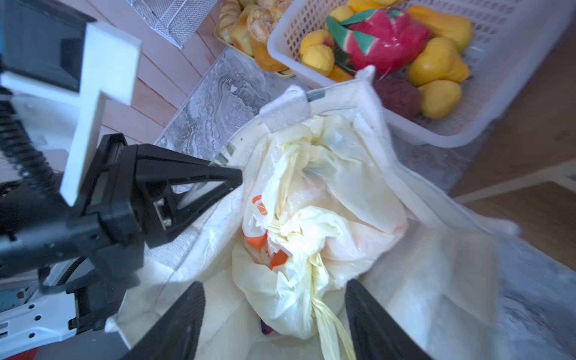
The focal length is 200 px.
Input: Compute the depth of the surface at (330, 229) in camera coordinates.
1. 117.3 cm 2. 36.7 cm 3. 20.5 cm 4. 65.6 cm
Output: 3.
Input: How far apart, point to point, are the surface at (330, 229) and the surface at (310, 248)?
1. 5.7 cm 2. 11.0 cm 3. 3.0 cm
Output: 3.
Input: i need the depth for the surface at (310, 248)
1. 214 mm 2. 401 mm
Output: 1.
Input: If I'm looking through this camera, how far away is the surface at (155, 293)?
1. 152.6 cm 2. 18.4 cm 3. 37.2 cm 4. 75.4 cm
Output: 2.
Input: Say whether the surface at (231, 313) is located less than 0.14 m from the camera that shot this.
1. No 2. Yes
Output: 1.
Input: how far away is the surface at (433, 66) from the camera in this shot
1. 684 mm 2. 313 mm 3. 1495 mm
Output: 2.
